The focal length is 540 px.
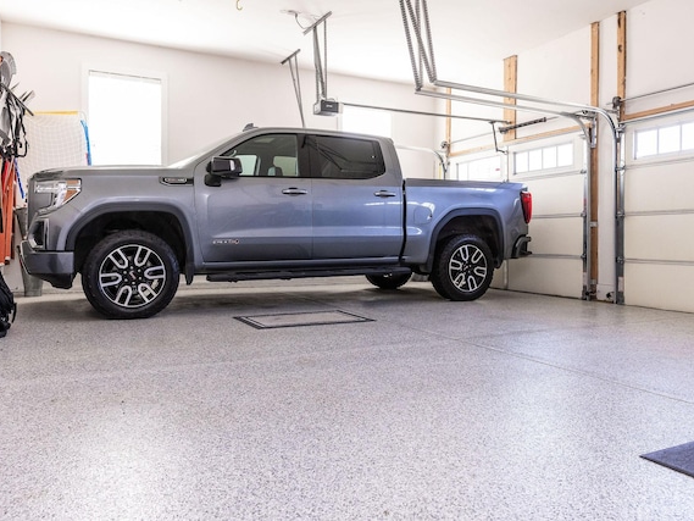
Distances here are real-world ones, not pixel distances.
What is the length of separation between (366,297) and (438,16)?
340 centimetres

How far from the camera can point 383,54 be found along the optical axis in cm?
770

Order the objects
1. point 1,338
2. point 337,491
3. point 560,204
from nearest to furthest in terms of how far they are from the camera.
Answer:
point 337,491 → point 1,338 → point 560,204

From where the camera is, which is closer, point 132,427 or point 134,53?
point 132,427

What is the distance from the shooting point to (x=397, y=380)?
269cm

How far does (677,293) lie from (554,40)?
140 inches

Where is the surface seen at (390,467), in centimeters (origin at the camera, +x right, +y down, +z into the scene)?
(13, 63, 166)

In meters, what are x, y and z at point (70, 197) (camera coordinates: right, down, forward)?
(-2.15, -0.49, 4.16)

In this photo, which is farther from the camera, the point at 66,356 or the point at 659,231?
the point at 659,231

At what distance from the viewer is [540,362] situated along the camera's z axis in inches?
123

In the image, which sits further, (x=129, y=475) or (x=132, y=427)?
(x=132, y=427)

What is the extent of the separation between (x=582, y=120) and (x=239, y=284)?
189 inches

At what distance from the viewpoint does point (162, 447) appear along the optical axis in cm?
179

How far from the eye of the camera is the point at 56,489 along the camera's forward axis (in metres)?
1.46

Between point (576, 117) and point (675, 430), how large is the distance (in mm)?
5235

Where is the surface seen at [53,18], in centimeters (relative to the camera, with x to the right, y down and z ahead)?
(-346, -284, 632)

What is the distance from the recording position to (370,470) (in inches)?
64.3

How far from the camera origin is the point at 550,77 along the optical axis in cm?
719

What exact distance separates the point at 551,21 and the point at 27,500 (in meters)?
7.04

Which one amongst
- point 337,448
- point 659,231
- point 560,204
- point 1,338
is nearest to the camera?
point 337,448

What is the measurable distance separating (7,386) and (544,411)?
7.79 ft

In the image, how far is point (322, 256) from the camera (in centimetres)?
512

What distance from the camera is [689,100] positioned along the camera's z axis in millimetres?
5577
